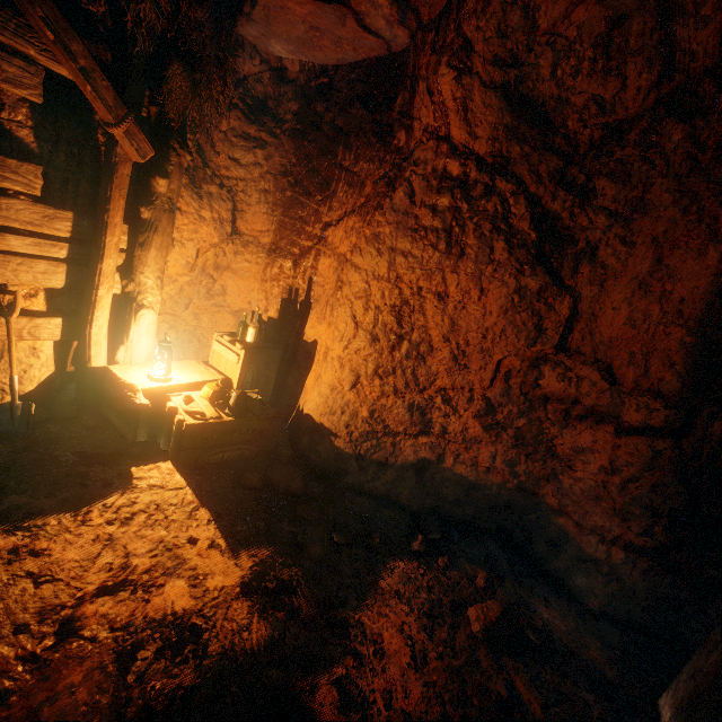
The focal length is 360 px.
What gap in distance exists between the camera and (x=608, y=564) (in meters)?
3.35

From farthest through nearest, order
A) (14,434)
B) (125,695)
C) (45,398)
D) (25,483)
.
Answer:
(45,398) > (14,434) > (25,483) > (125,695)

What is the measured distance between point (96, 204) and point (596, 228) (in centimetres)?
459

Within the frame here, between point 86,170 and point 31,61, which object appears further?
point 86,170

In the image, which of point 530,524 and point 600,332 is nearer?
point 600,332

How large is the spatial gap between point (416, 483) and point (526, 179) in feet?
10.5

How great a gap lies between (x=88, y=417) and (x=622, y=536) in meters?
5.22

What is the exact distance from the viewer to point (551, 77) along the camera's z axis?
289 cm

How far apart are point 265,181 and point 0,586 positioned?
4750 millimetres

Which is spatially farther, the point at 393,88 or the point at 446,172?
the point at 393,88

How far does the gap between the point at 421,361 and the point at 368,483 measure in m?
1.52

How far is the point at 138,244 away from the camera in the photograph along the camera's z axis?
3.73 metres

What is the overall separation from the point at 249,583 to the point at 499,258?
3.32 m

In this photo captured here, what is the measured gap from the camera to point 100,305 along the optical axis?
3631 millimetres

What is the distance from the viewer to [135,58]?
3.09 m

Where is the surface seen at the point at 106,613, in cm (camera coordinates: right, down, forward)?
(-148, 147, 210)

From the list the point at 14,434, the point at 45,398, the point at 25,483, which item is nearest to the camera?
the point at 25,483

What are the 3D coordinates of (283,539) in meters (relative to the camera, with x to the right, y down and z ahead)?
(-0.64, 1.49, 3.01)

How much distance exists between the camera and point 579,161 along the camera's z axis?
2.97 m

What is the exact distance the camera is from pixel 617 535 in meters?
3.27

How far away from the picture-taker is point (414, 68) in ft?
11.5

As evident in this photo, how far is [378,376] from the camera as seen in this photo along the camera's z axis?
4109 mm

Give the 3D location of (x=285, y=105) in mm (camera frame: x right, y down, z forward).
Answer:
(-993, -3381, 4777)
